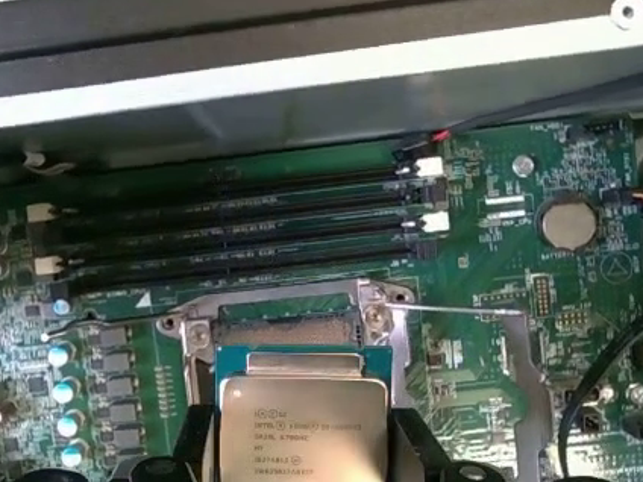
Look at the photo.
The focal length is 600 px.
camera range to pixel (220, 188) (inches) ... 9.4
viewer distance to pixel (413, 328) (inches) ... 9.7
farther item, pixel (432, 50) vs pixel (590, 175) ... pixel (590, 175)
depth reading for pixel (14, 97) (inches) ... 3.4
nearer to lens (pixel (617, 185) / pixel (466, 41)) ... pixel (466, 41)
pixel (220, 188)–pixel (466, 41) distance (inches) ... 6.3
